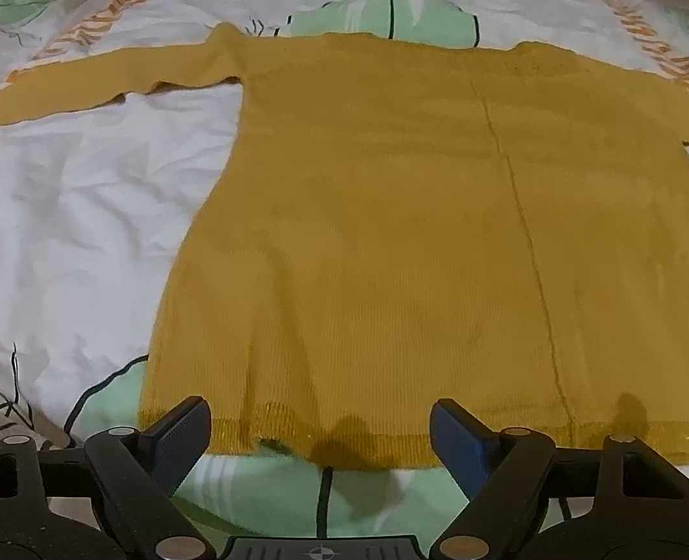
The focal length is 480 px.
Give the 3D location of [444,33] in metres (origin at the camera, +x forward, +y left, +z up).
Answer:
(0.501, -0.118, 0.287)

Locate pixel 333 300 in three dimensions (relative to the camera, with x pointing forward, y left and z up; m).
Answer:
(0.240, 0.005, -0.010)

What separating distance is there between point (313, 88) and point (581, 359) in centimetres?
30.6

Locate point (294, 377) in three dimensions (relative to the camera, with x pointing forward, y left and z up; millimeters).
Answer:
(212, 22, -43)

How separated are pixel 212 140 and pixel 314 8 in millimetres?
338

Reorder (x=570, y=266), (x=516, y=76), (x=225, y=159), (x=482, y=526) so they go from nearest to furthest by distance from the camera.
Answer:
(x=482, y=526) → (x=570, y=266) → (x=225, y=159) → (x=516, y=76)

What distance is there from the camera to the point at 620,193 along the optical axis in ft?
0.986

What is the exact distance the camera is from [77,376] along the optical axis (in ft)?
0.698

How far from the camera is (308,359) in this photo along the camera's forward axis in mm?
218

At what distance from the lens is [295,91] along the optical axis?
387 millimetres

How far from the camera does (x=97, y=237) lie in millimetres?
272

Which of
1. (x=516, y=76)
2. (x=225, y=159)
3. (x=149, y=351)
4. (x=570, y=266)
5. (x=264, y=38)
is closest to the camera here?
(x=149, y=351)

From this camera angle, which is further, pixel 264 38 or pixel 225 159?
pixel 264 38

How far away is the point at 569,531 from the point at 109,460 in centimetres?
8.3

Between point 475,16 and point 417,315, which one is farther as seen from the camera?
point 475,16

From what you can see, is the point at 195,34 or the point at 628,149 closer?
the point at 628,149

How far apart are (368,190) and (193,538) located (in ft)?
0.842

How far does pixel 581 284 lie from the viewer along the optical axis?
9.67 inches

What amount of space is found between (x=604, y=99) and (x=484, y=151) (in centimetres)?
18.5

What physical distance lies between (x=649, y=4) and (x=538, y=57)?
54.6cm

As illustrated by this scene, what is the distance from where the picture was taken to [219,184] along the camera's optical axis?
301 mm

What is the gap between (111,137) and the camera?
349mm

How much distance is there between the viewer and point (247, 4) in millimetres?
578
